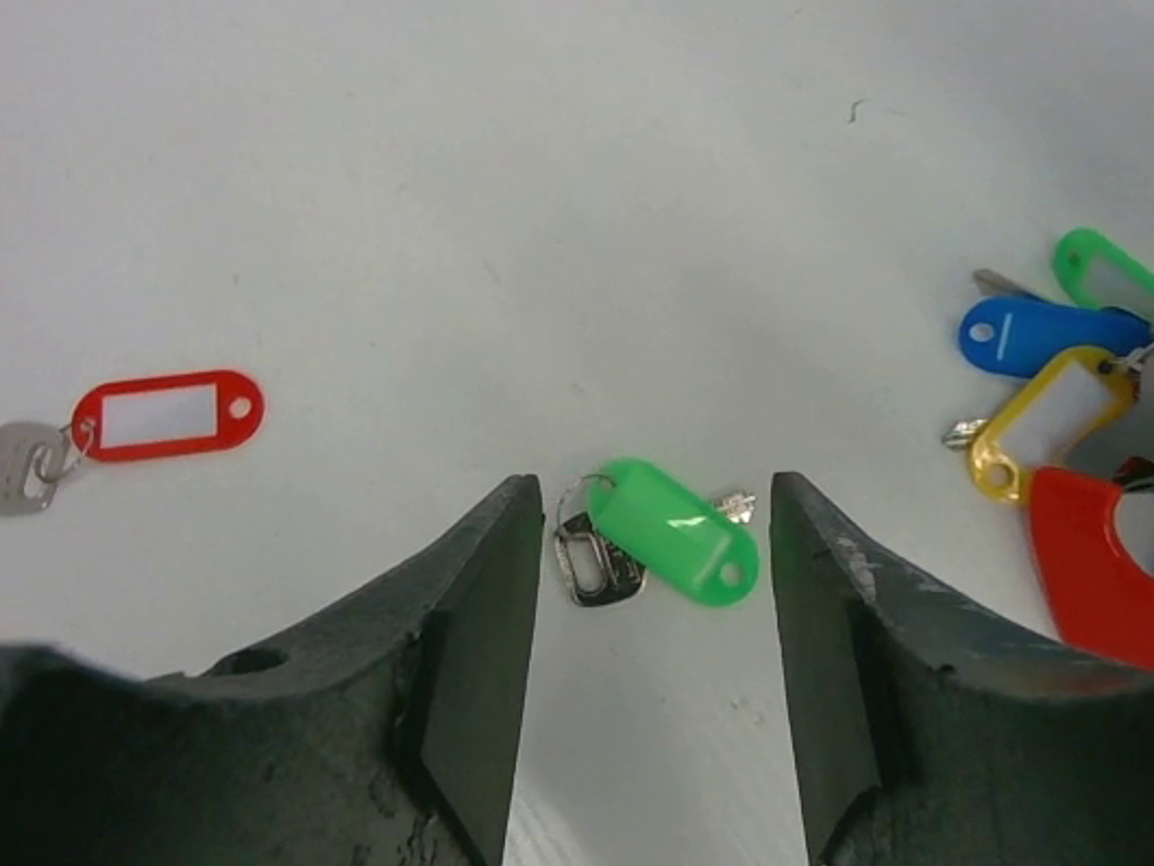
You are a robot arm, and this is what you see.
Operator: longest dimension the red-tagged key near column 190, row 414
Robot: 0.051m
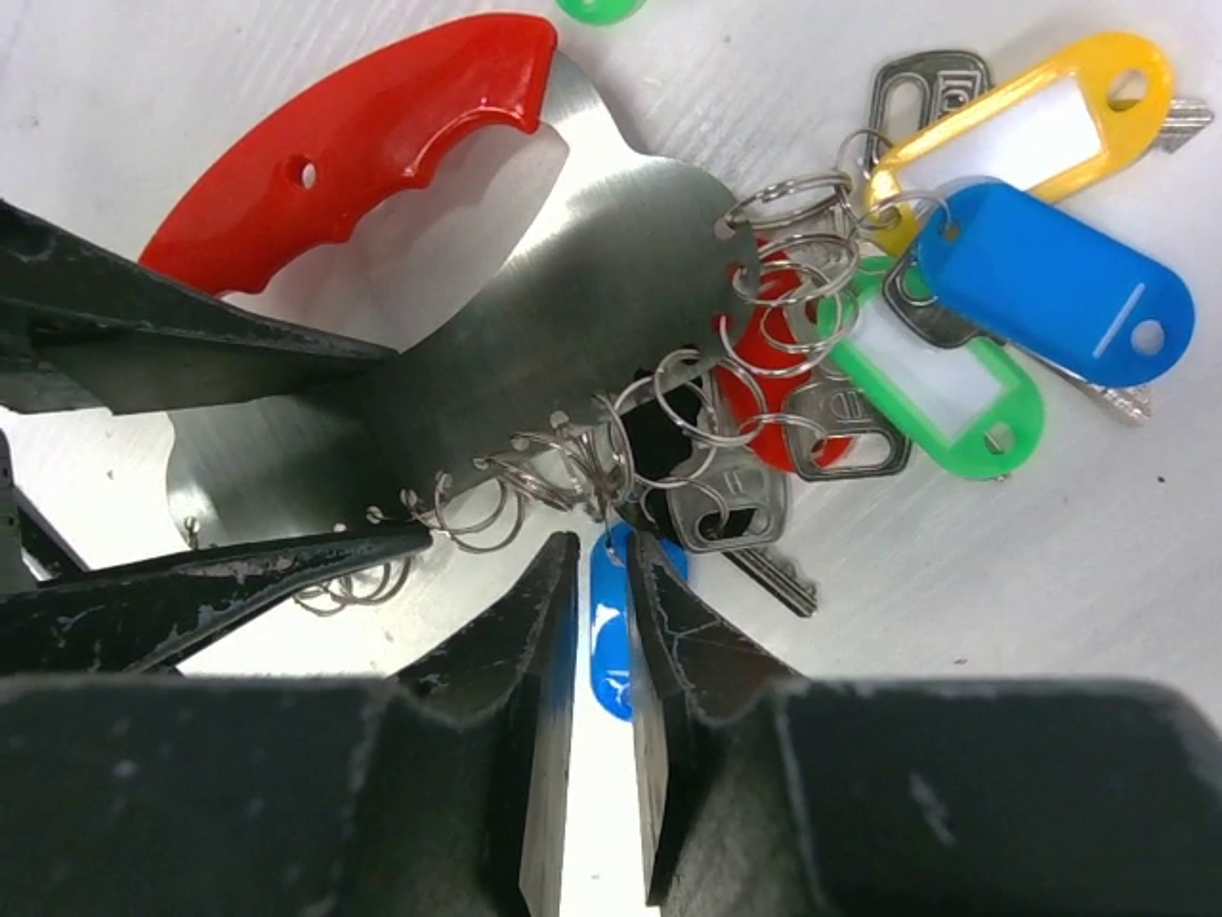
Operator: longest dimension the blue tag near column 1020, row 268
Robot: 0.047m
